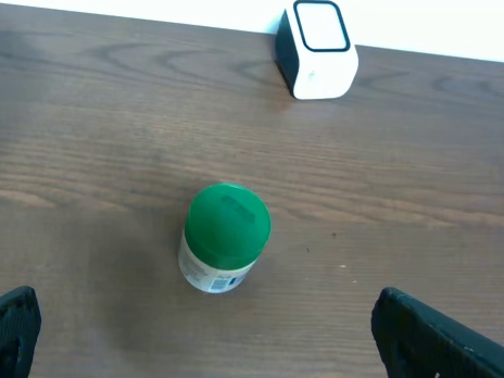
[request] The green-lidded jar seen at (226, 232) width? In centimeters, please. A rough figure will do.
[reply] The green-lidded jar seen at (226, 232): about 6 cm.
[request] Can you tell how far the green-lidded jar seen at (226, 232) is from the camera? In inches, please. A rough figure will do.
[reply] It's 10 in away.
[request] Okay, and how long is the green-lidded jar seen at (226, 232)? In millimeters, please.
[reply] That's around 99 mm.
